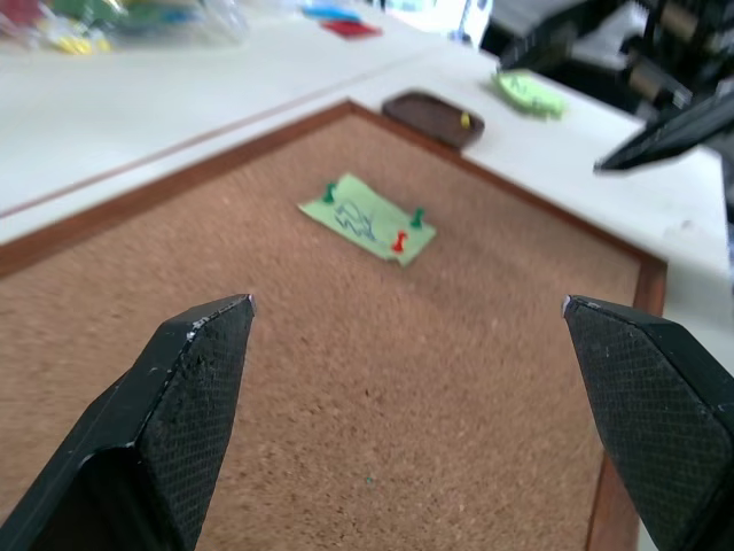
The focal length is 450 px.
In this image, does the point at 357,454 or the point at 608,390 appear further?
the point at 357,454

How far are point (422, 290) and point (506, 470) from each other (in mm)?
101

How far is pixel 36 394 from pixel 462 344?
18.3cm

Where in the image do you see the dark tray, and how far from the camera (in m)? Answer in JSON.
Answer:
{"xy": [418, 115], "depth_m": 0.431}

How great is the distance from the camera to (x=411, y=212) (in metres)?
0.31

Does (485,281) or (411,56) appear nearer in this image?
(485,281)

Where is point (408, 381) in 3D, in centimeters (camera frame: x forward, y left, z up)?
(20.6, -1.9, -4.7)

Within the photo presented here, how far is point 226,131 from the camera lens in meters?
0.35

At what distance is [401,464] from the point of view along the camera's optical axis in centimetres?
17.8

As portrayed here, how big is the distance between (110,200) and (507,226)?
25.2 centimetres

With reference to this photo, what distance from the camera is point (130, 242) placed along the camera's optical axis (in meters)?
0.23

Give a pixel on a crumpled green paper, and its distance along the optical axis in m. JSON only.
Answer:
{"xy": [530, 91], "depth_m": 0.565}

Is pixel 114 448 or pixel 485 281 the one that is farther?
pixel 485 281

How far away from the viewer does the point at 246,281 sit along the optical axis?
0.741 ft

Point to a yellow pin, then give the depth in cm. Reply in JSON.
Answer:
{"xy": [463, 118], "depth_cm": 44.7}

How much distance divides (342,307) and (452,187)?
162mm

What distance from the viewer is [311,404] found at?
186mm

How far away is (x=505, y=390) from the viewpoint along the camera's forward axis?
0.22 metres

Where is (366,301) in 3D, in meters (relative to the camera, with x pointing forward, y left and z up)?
(0.236, 0.000, -0.012)

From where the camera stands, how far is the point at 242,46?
486 millimetres
